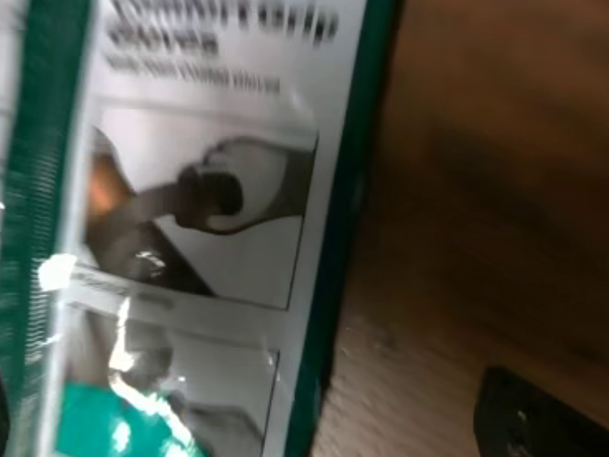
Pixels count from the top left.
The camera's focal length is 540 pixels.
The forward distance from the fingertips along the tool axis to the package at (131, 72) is 5.7 cm.
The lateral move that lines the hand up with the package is 2.5 cm left.
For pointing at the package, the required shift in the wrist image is up.
